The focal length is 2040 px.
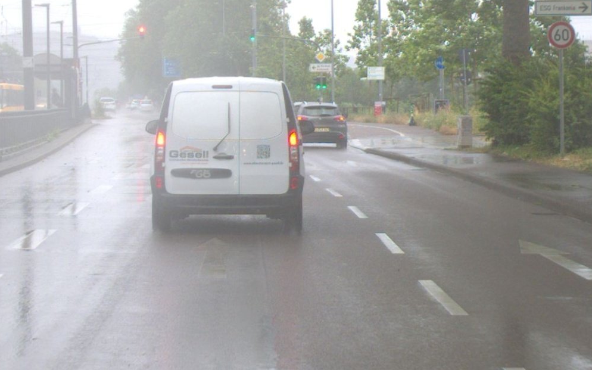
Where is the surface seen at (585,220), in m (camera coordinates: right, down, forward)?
(3.60, 0.43, 25.50)

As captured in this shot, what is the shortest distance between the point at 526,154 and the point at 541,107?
91.7 inches

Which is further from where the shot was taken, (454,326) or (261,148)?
(261,148)

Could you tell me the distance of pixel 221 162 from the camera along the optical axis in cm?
2238

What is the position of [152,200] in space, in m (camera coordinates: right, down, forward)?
(-1.57, 0.17, 22.22)

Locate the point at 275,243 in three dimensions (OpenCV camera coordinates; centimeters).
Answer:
(-23, 64, 2243)

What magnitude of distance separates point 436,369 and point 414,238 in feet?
35.8

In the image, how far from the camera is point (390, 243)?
797 inches

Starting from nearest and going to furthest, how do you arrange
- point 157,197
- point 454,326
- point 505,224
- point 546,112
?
point 454,326 → point 157,197 → point 505,224 → point 546,112

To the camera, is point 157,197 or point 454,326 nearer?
point 454,326

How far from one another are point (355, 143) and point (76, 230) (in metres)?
42.2

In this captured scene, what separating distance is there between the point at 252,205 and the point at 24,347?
465 inches

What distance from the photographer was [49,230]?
21.3 m

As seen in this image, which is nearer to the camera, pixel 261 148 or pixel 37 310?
pixel 37 310

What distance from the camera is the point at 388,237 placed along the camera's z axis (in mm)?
21292

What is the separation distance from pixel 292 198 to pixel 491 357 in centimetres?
1155

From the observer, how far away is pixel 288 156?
2240 centimetres

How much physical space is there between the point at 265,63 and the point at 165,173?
1.66 m

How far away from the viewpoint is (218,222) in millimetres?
22427

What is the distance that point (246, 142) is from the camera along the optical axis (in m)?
22.3

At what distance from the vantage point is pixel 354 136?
6347cm

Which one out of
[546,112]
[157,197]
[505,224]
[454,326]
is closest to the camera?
[454,326]

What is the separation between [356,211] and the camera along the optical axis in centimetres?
2646
